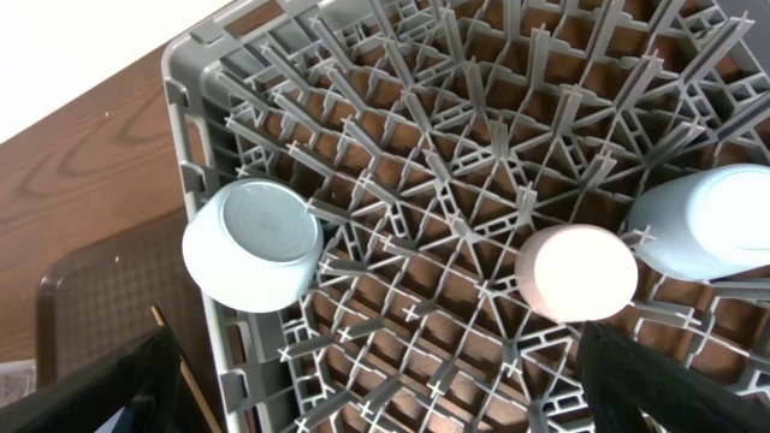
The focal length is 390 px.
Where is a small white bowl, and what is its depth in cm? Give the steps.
Pixel: (253, 241)
Endpoints: (225, 305), (279, 184)
Apparent size = √((279 - 225)² + (305 - 184)²) = 133 px
Physical size ≈ 10.9 cm
Depth = focal length · physical size / apparent size = 390 · 10.9 / 133 = 32.0 cm
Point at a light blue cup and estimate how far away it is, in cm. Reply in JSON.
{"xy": [704, 212], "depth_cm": 21.9}
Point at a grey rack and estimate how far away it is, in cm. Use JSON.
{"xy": [472, 122], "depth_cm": 36.5}
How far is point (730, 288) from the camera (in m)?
0.28
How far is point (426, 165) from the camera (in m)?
0.38
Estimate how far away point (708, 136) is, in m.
0.30
